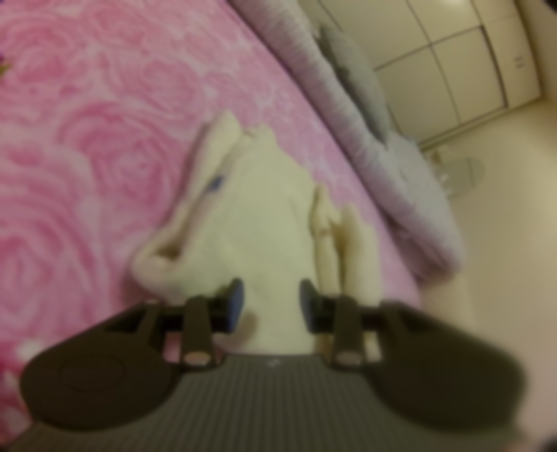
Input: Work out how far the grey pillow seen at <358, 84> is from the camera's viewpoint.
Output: About 672 mm.
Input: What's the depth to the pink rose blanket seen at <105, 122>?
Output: About 150 mm.
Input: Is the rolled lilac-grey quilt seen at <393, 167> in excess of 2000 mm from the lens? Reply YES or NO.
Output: NO.
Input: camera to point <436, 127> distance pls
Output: About 1942 mm.
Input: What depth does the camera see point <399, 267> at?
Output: About 899 mm.
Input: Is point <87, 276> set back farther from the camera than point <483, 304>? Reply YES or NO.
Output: NO.
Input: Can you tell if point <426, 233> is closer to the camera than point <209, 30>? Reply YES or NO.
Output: NO.
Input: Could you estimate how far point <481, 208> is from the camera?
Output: About 1365 mm.
